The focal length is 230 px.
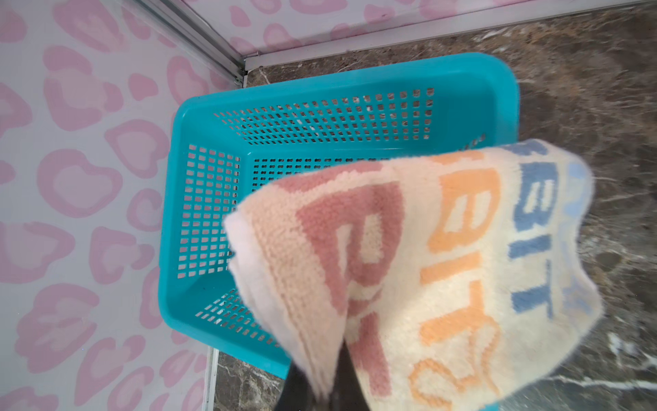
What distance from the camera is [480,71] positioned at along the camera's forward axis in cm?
16.3

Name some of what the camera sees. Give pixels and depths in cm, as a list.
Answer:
- basket (170, 199): 28.9 cm

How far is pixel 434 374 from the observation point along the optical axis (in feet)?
0.343

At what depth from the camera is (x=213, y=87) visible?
1.317 feet

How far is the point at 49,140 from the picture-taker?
23.6cm

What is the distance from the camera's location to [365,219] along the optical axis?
0.078m

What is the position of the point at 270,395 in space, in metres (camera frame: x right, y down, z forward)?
(-0.072, 0.263, 0.341)

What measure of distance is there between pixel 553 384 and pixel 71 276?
51.7cm

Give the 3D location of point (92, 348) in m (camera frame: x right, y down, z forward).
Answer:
(-0.285, 0.169, 0.289)

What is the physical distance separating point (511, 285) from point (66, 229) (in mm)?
407

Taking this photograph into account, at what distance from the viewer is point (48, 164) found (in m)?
0.237

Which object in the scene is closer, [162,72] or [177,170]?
[177,170]

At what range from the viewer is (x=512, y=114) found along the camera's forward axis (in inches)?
6.14

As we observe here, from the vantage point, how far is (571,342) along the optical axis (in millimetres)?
139

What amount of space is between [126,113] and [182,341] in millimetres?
349

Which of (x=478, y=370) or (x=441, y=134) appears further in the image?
(x=441, y=134)

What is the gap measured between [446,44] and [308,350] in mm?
334

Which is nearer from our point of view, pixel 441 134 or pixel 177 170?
pixel 441 134
